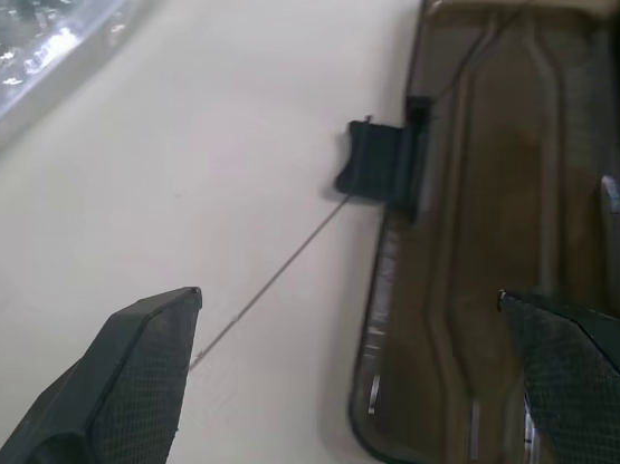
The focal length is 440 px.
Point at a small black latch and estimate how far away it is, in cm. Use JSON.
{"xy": [382, 172], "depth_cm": 17.0}
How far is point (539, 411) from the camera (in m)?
0.086
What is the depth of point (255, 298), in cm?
16.1
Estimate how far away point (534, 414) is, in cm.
8.8
